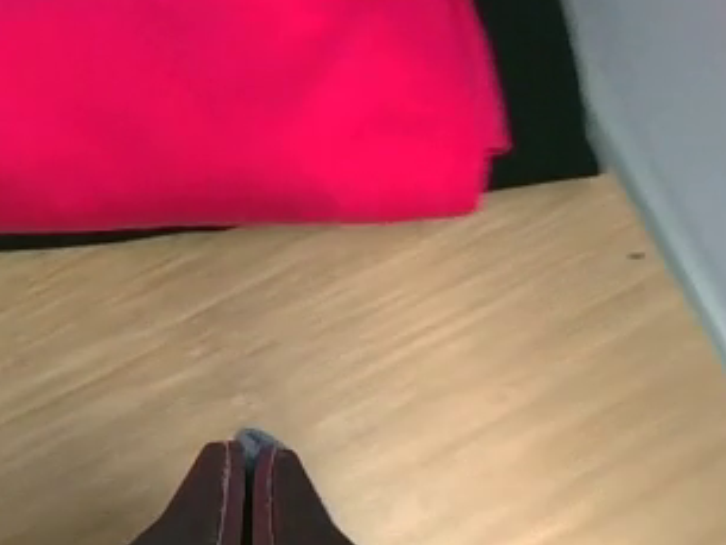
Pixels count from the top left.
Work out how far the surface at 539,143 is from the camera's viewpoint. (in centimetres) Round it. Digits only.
39

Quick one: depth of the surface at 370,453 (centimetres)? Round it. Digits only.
35

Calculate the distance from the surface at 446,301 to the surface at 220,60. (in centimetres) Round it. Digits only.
13

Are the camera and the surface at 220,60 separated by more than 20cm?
yes

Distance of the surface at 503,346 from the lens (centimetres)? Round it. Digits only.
38

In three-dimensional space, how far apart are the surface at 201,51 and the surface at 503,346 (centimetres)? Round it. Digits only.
16

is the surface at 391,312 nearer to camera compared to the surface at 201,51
no

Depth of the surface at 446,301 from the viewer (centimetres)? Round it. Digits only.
38

